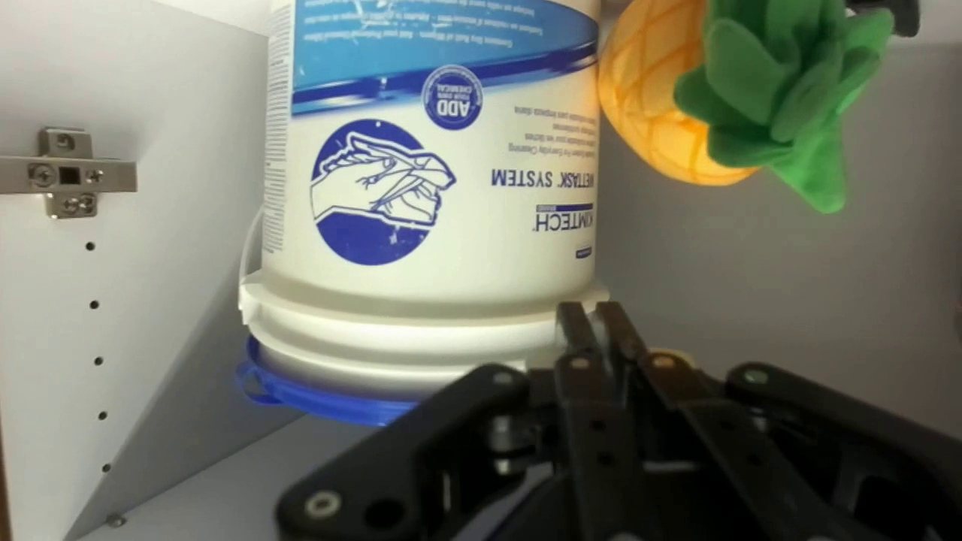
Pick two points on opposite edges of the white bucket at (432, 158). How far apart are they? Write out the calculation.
True span ≈ 14.9 cm
Edge pixels: (264, 197), (596, 197)
Span in pixels = 596 - 264 = 332 px
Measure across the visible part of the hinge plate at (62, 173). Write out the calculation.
True span ≈ 4.3 cm
Edge pixels: (68, 128), (68, 218)
Span in pixels = 218 - 128 = 90 px
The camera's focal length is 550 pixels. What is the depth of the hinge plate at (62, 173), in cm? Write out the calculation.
Distance from the camera = focal length × true span / span in pixels = 550 × 4.3 / 90 = 26.3 cm
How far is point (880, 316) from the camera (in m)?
0.355
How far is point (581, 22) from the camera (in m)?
0.230
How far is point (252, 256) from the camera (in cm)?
28.9
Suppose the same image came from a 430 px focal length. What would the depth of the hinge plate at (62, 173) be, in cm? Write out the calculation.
Distance from the camera = focal length × true span / span in pixels = 430 × 4.3 / 90 = 20.5 cm
